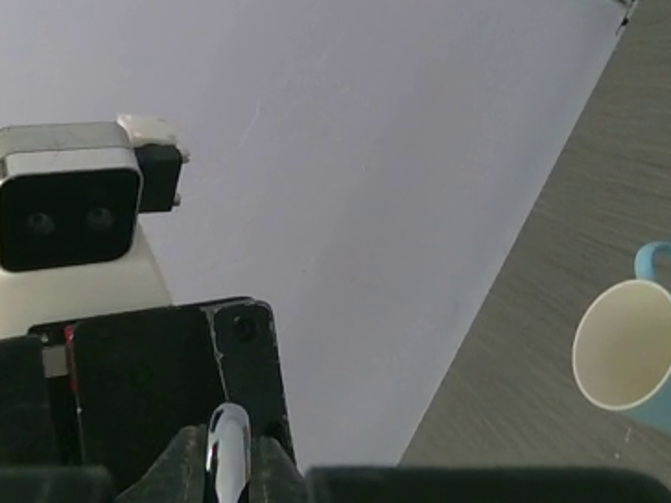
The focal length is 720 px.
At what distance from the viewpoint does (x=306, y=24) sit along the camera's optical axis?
0.674 metres

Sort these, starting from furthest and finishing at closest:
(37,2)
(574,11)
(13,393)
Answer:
(574,11), (37,2), (13,393)

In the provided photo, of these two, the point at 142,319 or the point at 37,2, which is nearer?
the point at 142,319

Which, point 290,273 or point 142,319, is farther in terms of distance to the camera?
point 290,273

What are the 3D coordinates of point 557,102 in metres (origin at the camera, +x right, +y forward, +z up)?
(0.220, 0.742, 0.150)

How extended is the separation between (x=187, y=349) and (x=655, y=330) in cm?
34.7

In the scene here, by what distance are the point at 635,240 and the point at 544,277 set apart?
0.291 ft

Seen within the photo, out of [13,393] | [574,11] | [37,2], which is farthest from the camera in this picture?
[574,11]

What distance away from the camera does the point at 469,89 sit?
29.33 inches

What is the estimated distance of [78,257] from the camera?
198 mm

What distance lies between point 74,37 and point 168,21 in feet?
0.282

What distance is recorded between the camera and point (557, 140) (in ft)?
2.446

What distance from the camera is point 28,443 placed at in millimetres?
168

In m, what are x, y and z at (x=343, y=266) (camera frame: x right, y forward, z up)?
(0.007, 0.745, -0.014)

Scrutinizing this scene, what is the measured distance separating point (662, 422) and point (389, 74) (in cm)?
40.9

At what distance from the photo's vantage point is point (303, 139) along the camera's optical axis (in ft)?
2.303

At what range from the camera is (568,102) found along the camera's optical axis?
0.738 meters

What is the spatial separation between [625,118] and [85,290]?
54.1 centimetres

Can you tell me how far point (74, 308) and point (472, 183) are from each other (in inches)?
24.71

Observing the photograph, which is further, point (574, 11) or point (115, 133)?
point (574, 11)

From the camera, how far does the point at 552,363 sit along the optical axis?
23.93 inches

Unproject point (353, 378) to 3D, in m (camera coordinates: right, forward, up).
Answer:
(0.016, 0.783, -0.132)

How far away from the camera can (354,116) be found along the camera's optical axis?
0.712 m
